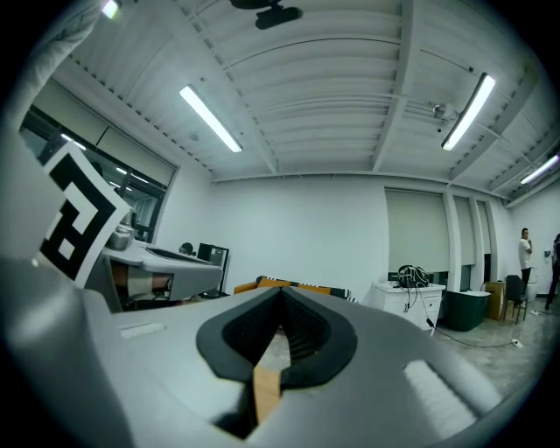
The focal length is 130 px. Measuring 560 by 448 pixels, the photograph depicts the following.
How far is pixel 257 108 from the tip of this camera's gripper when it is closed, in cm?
204.0

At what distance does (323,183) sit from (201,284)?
2535 millimetres

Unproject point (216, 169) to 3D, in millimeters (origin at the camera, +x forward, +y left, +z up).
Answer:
(2965, 1617, 1346)

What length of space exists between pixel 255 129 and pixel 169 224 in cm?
244.9

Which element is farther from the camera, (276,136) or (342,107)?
(276,136)

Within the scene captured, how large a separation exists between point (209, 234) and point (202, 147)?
191.7cm

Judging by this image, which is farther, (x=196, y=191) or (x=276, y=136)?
(x=196, y=191)

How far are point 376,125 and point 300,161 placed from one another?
140.9cm

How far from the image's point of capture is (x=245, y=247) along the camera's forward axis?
8.215 ft

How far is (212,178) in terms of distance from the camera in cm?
315.1

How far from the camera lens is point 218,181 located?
3.227 m

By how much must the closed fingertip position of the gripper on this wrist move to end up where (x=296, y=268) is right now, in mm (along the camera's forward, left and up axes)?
(2012, -252, -694)

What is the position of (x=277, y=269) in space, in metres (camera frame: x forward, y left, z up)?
(2.203, 0.063, -0.807)

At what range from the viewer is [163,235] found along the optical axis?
212.3cm

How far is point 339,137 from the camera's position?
1.670 m

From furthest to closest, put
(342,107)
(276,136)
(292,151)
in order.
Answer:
1. (292,151)
2. (276,136)
3. (342,107)

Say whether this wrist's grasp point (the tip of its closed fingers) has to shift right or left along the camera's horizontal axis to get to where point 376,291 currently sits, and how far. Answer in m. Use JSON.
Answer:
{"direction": "right", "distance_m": 1.340}

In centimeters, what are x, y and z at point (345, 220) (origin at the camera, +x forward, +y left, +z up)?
(207.0, -106.0, 5.3)

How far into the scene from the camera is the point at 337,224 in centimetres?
209.1

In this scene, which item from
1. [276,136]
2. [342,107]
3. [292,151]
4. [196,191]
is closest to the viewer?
[342,107]

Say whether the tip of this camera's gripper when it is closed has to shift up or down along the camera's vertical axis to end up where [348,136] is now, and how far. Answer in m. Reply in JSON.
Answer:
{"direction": "up", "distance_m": 1.326}

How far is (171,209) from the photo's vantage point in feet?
7.391

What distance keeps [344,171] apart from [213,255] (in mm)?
2863

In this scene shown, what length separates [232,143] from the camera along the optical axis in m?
1.632

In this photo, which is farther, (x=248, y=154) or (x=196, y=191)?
(x=196, y=191)

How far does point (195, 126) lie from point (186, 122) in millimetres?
168

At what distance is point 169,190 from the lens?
2246mm
